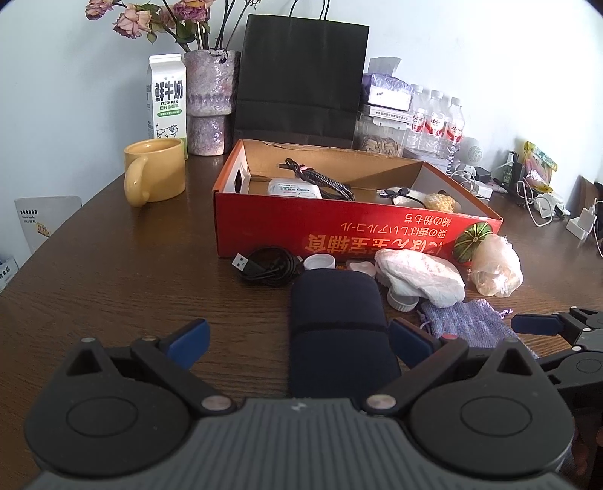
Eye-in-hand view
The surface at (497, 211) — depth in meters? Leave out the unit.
0.525
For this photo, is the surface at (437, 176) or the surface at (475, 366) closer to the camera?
surface at (475, 366)
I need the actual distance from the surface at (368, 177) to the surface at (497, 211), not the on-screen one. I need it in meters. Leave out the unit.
0.339
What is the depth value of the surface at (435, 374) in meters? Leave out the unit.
0.069
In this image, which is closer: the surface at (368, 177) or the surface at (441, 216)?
surface at (441, 216)
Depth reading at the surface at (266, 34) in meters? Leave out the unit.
0.441
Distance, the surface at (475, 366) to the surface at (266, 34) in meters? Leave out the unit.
0.614
